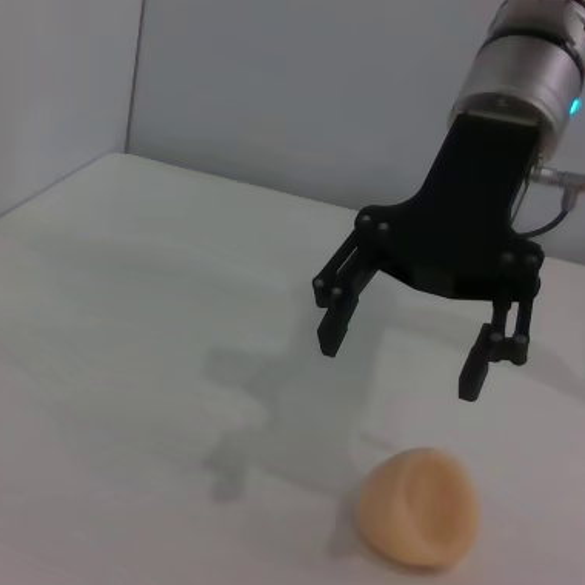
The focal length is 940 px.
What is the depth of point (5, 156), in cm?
71.2
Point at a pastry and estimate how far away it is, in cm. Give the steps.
Pixel: (419, 507)
Endpoints: (354, 510), (478, 510)
Size in pixels = 478 − 354 = 124 px
Physical size ≈ 5.7 cm
Depth = focal length × physical size ÷ size in pixels = 940 × 5.7 ÷ 124 = 43.2 cm
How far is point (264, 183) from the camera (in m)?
0.914
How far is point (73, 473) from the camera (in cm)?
47.1
